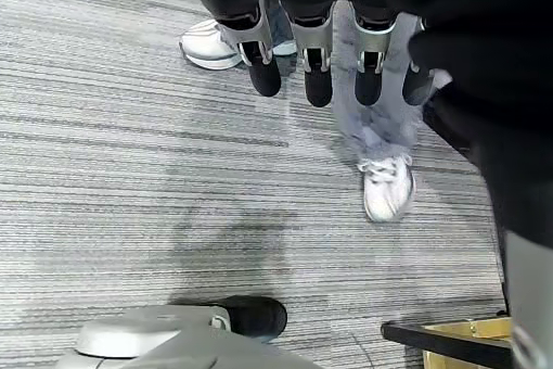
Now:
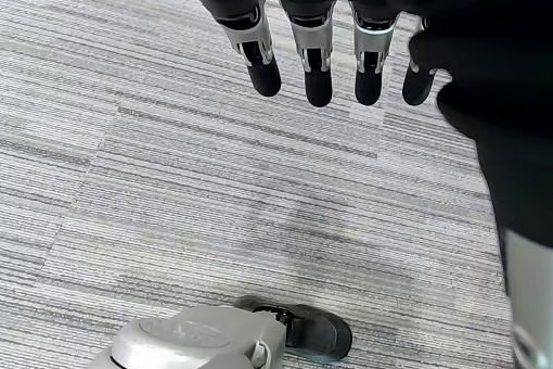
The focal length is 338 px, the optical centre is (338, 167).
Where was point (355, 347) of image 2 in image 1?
[291, 321]
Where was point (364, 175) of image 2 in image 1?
[279, 163]
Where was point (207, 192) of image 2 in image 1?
[110, 207]
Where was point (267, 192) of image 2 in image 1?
[179, 196]
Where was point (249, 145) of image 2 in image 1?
[152, 152]
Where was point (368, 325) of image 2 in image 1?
[300, 298]
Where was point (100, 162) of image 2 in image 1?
out of view
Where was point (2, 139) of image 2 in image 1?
out of view
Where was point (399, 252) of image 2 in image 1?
[321, 228]
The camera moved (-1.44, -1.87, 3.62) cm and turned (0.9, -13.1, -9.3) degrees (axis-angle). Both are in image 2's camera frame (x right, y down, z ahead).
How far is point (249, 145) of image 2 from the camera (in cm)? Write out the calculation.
Same point in image 1: (152, 152)
Lens distortion: small
Corrected for the turn = (152, 152) rotated by (-0.9, 13.1, 9.3) degrees = (247, 137)
Parallax in y = 137 - 145 = -8 px, too small to triangulate
Depth by eye: about 57.4 cm
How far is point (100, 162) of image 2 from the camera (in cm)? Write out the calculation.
Same point in image 1: out of view, so can't triangulate
Depth by eye: about 53.1 cm
